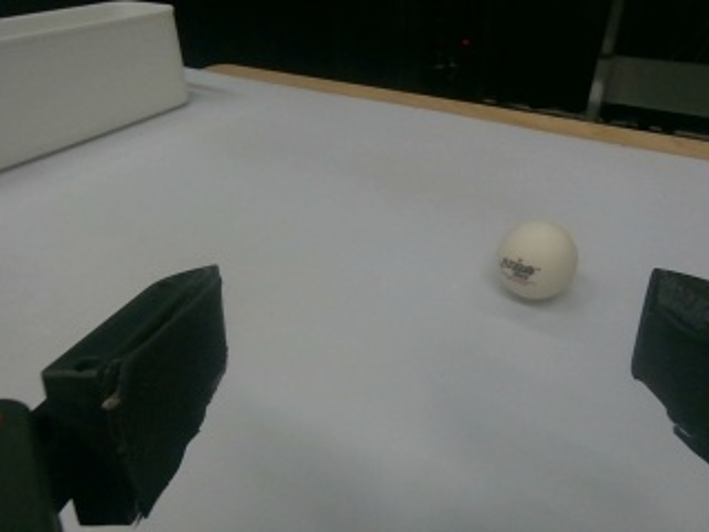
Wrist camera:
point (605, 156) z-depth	379mm
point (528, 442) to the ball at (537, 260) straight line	85mm
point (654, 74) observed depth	1457mm
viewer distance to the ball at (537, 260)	224mm
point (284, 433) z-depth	194mm
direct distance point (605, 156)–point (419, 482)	321mm
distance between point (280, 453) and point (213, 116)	403mm
